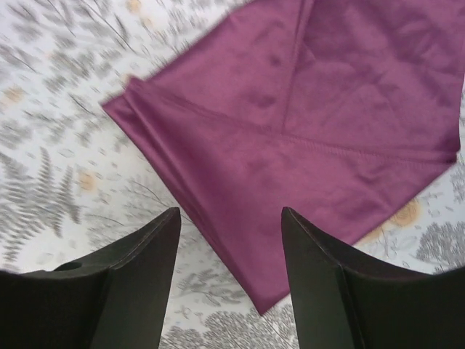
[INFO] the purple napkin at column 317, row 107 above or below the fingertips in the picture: above
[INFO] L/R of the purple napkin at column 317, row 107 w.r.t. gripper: right
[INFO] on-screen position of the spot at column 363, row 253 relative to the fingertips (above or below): below
